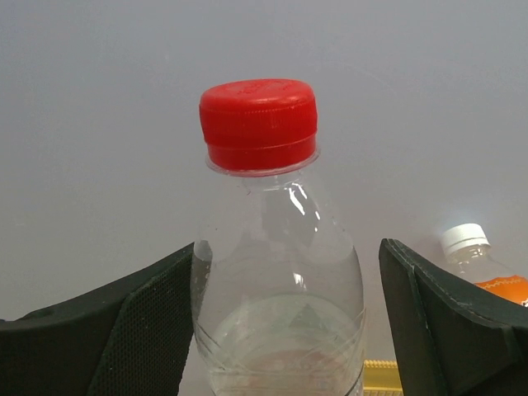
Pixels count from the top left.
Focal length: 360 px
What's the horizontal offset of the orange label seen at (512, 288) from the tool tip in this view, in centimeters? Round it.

It's 12 cm to the right.

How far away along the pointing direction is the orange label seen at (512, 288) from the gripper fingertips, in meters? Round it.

Close to 0.01 m.

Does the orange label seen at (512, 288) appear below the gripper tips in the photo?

Yes.

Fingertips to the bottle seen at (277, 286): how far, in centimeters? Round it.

It's 5 cm.

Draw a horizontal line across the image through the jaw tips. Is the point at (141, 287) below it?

Yes.

